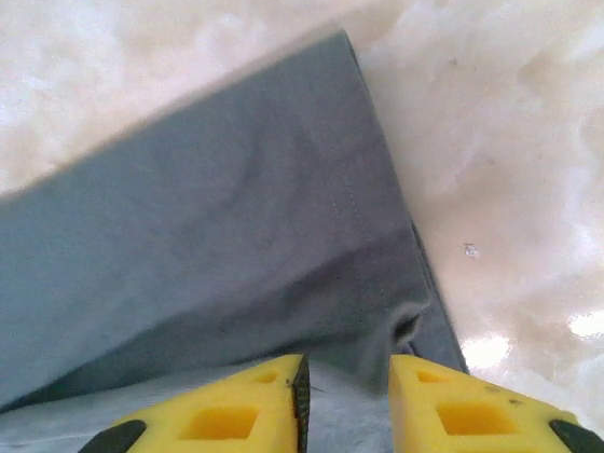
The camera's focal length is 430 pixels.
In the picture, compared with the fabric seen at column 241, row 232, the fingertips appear lower.
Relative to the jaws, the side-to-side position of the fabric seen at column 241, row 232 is 4 cm left.
